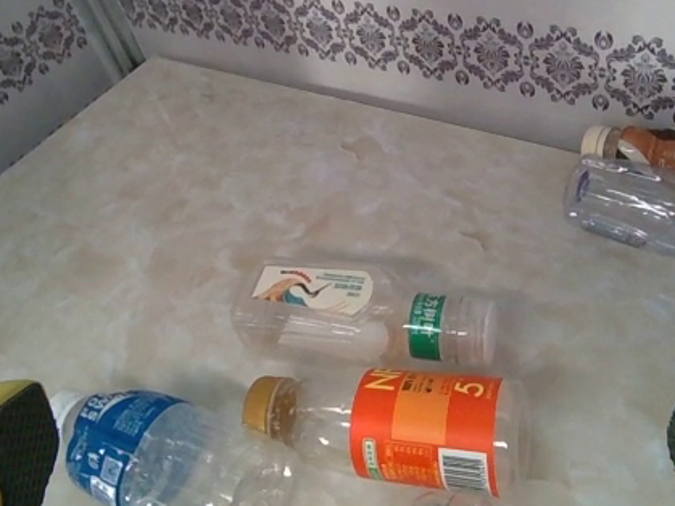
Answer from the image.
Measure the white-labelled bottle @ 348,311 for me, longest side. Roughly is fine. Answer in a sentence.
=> It's 0.16 metres long.
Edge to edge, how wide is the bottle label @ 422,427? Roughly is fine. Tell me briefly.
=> Probably around 0.07 metres.
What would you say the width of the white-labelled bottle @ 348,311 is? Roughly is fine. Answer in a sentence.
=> I'd estimate 0.06 metres.
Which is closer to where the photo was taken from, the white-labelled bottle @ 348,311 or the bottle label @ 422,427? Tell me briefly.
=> The bottle label, by the look of it.
